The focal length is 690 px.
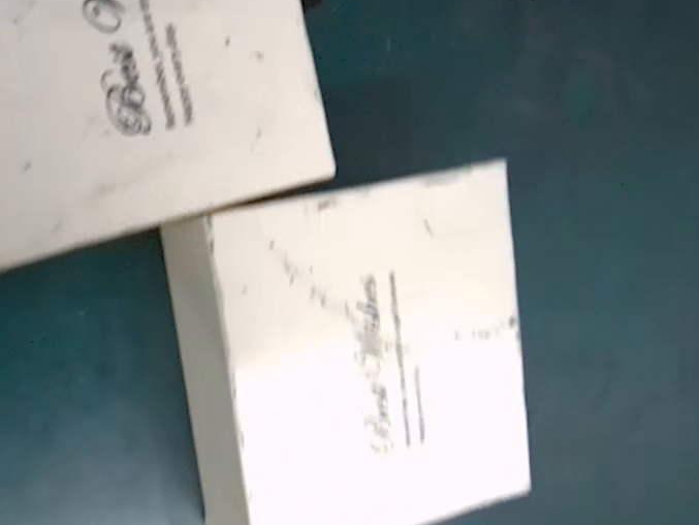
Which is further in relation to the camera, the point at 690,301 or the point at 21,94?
the point at 690,301

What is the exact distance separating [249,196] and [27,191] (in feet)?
0.14

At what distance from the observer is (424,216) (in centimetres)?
16.8

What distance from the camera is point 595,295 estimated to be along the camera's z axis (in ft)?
0.78

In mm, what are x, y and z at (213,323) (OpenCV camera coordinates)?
(-30, 13, 149)

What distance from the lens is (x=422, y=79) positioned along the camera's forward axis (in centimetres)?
20.6

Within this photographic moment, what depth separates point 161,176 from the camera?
132mm

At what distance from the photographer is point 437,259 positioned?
0.17 metres

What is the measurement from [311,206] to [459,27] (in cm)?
8.5

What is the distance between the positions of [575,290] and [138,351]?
0.14 meters

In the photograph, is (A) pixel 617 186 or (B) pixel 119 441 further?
(A) pixel 617 186

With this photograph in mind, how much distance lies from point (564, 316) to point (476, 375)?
0.07m

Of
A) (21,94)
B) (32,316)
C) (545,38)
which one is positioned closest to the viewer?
(21,94)

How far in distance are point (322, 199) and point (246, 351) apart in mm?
35

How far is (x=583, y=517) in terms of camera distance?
23.9cm

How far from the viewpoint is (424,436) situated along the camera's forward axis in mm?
168

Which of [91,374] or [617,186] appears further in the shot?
[617,186]

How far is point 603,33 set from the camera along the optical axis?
0.781 ft

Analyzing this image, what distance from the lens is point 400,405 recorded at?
0.17 metres

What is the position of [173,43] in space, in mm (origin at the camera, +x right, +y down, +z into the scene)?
(-34, -38, 133)

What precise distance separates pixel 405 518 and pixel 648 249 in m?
0.13

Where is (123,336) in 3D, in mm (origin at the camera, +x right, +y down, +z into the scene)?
(-56, 17, 163)

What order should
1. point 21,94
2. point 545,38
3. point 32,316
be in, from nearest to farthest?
point 21,94, point 32,316, point 545,38
